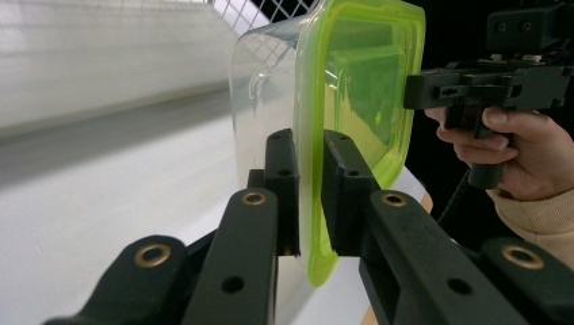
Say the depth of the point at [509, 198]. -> about 29.7 cm
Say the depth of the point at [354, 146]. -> about 10.0 cm
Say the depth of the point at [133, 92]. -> about 28.9 cm
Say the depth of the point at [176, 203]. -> about 25.8 cm
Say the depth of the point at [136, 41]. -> about 32.5 cm
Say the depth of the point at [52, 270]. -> about 18.5 cm
